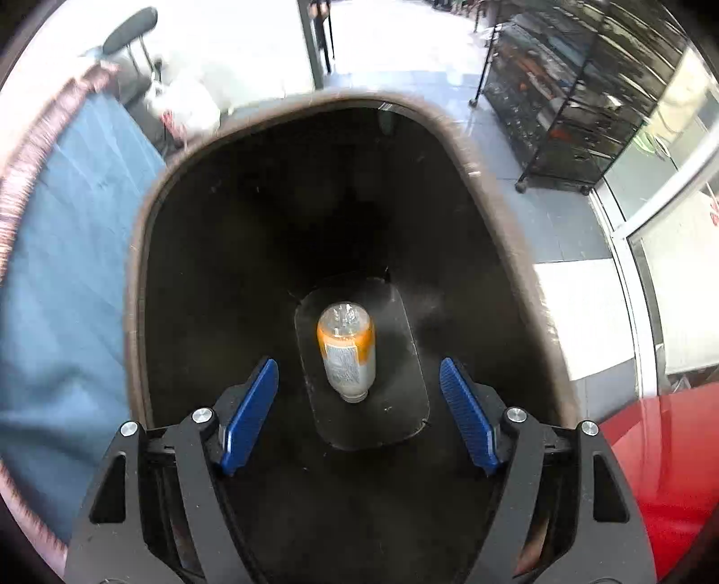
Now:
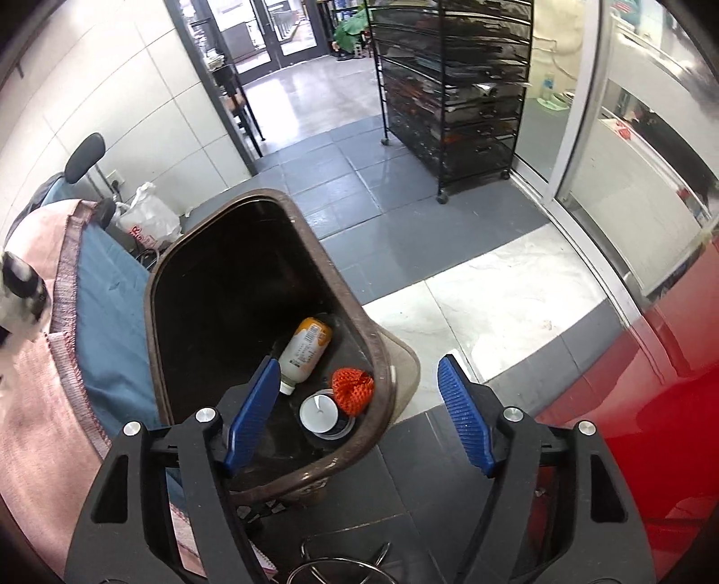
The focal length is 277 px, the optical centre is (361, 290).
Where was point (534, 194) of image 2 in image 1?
[606, 223]
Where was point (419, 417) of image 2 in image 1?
hidden
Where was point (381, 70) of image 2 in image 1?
[499, 31]
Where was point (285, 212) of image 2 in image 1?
[448, 149]
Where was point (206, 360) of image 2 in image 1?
[218, 327]
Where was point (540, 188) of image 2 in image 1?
[615, 221]
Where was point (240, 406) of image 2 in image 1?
on the gripper
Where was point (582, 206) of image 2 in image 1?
[645, 256]
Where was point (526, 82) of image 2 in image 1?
[647, 116]
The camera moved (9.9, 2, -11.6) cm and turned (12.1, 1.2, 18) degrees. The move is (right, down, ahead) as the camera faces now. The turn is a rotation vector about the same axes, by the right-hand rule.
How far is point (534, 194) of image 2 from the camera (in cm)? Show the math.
In image 1: (606, 223)
Lens distortion: too large to triangulate
Depth: about 85.7 cm
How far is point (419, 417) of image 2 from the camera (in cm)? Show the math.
In image 1: hidden, so can't triangulate
Depth: about 61.9 cm
